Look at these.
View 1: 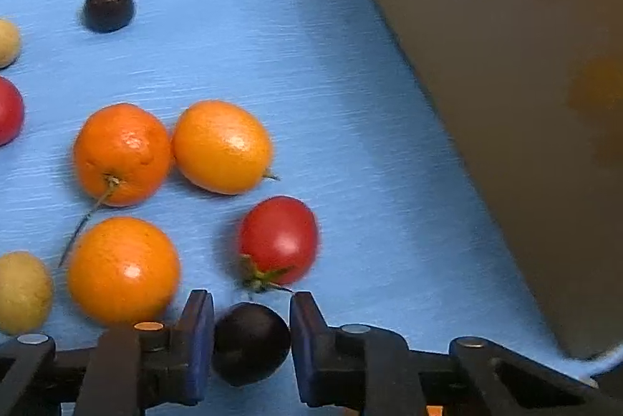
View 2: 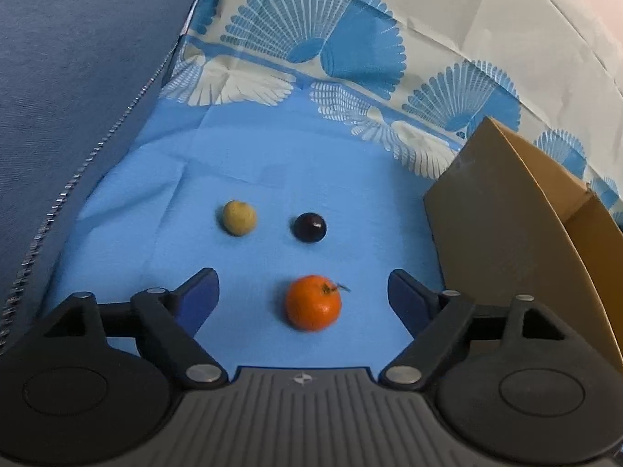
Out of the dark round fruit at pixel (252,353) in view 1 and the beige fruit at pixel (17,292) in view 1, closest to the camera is the dark round fruit.
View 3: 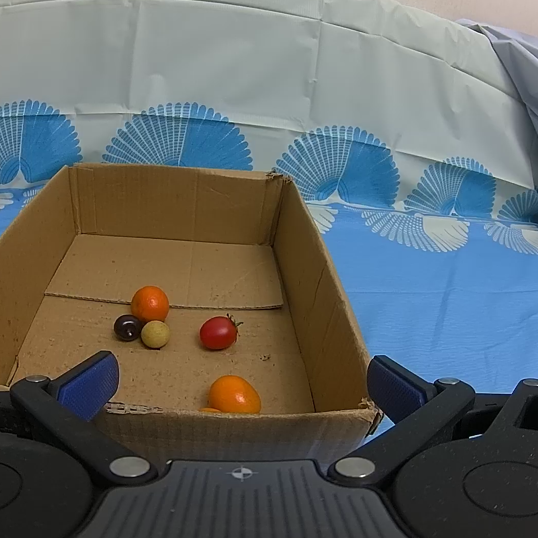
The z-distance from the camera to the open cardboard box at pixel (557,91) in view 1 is 0.17 m.
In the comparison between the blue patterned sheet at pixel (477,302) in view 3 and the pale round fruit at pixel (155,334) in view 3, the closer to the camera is the pale round fruit.
